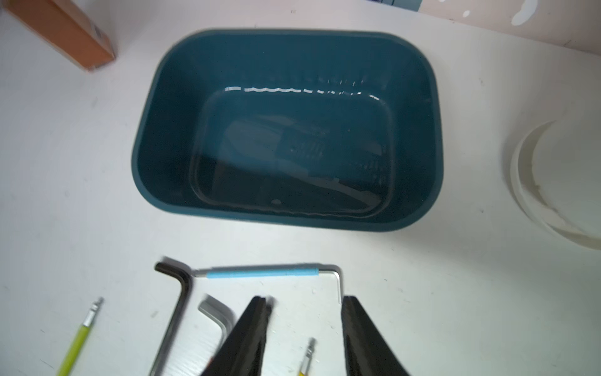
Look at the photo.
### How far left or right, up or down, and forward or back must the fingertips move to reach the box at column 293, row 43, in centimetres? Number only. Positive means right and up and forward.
[-1.0, 11.3, 18.6]

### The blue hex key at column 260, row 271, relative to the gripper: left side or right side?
left

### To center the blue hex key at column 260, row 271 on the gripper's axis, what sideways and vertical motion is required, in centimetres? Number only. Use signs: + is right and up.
[-4.1, -7.4]

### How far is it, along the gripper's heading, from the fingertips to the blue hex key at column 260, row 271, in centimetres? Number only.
8.7

